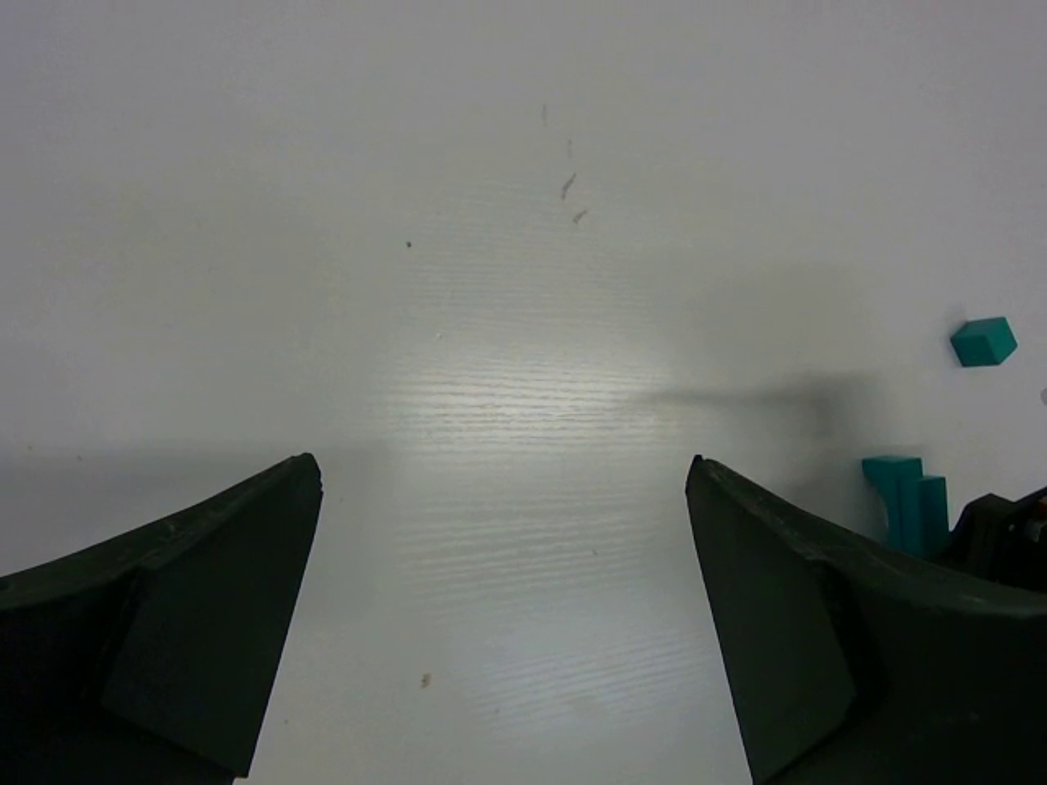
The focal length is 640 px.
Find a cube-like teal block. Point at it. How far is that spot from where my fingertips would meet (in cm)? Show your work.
Where the fingertips would meet: pixel (500, 473), depth ≈ 14.9 cm
Cube-like teal block: pixel (984, 342), depth ≈ 43.5 cm
Forward = object depth - fingertip depth = 43.5 - 14.9 = 28.6 cm
Right of the fingertips ≈ 31.8 cm
Down from the fingertips ≈ -5.3 cm
Total distance = √(forward² + right² + down²) = √(28.6² + 31.8² + (-5.3)²) = 43.1 cm
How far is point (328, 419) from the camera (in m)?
0.294
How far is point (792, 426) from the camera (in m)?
0.395
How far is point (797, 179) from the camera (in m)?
0.403
